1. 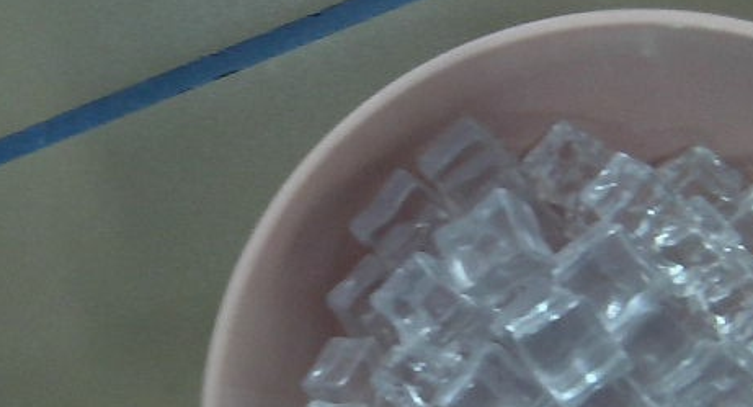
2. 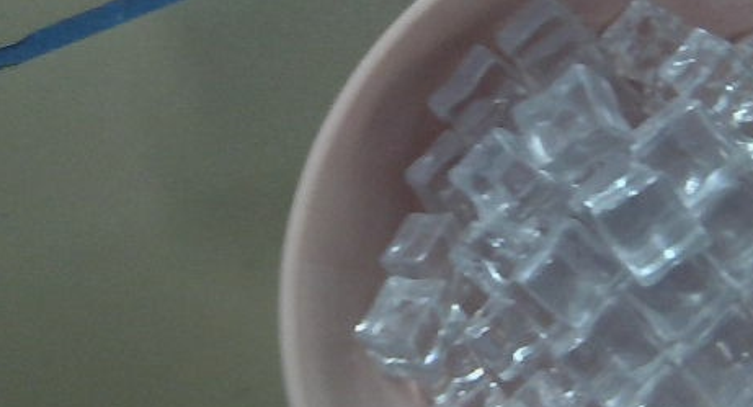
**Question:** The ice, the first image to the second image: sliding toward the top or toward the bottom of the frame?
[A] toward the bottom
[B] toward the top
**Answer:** B

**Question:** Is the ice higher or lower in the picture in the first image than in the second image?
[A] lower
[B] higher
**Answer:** A

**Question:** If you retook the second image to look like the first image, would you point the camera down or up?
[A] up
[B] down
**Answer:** A

